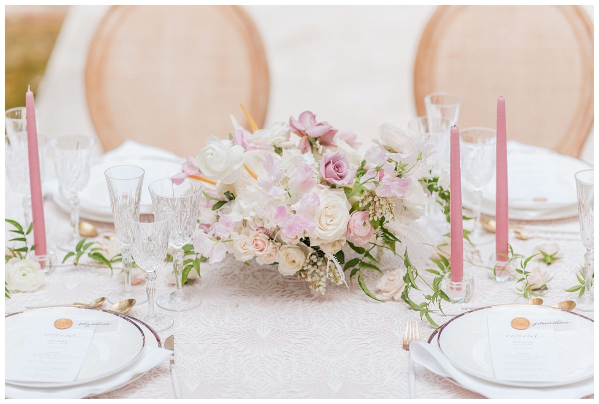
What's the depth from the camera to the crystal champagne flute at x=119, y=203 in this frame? 1.72 metres.
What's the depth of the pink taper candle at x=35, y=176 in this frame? 1.89 metres.
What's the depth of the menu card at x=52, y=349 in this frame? 1.60 metres.
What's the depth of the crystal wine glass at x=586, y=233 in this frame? 1.69 metres.
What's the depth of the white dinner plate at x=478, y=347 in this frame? 1.60 metres.
